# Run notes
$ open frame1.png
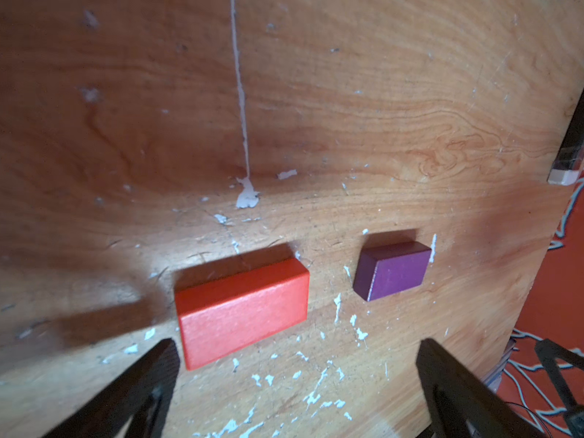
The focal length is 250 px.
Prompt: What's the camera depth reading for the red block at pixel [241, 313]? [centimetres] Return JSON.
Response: {"value_cm": 10.8}

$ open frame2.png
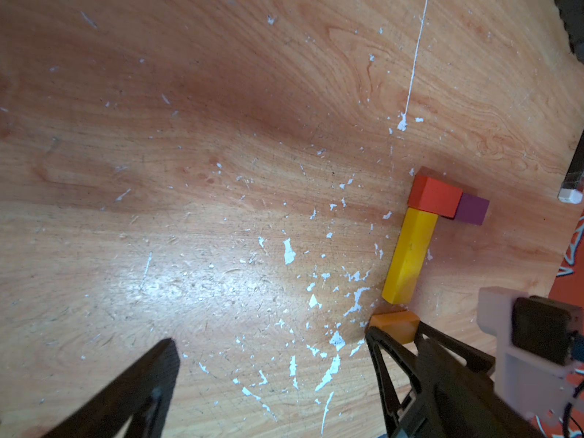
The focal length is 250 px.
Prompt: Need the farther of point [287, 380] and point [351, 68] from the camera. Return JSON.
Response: {"value": "point [287, 380]"}

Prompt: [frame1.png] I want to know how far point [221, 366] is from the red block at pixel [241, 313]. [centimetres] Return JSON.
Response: {"value_cm": 4.2}

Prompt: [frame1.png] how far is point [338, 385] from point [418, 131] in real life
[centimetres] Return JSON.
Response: {"value_cm": 18.5}

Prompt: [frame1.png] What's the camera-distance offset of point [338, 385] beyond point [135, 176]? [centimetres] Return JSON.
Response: {"value_cm": 11.4}

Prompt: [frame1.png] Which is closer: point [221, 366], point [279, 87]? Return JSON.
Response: {"value": "point [279, 87]"}

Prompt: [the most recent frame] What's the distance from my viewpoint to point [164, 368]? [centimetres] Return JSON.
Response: {"value_cm": 9.0}

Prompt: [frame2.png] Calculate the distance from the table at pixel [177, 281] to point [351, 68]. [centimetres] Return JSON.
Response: {"value_cm": 17.9}

